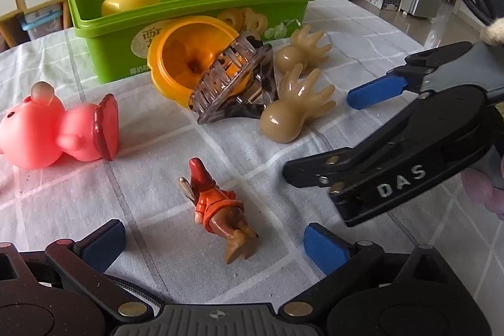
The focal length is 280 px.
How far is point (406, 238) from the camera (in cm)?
14.3
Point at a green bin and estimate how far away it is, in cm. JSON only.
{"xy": [118, 40], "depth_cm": 20.2}
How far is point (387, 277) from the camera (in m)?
0.079
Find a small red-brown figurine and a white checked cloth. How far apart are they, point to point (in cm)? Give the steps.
Small red-brown figurine: pixel (218, 208), depth ≈ 14.0 cm
White checked cloth: pixel (171, 256), depth ≈ 14.1 cm
Difference across the image ≈ 3.6 cm
Depth difference = 14.1 - 14.0 = 0.1 cm
Straight-line distance = √(difference across the image² + depth difference²) = √(3.6² + 0.1²) = 3.6 cm
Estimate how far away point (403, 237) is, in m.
0.144
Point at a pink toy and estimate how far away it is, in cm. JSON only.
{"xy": [37, 130], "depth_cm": 14.6}
